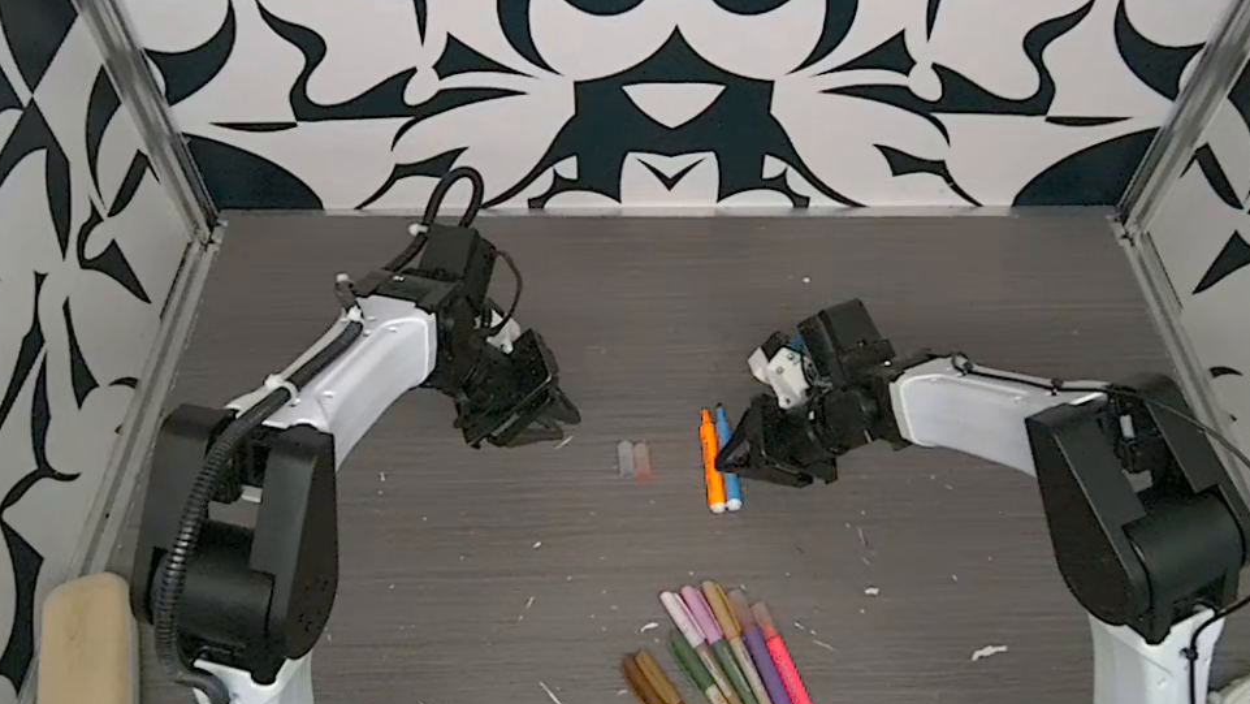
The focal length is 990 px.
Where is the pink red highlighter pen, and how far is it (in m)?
(787, 676), 0.864 m
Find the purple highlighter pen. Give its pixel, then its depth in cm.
(756, 630), 88.9 cm
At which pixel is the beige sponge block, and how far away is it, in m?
(87, 631), 0.860 m
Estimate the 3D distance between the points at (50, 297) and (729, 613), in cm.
72.4
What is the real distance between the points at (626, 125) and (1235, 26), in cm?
66.1
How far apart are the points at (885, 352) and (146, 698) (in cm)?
70.6
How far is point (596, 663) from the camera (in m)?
0.878
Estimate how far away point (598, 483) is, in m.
0.994
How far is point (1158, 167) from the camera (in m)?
1.191
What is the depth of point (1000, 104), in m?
1.155
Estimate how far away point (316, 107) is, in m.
1.152
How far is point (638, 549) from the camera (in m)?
0.955
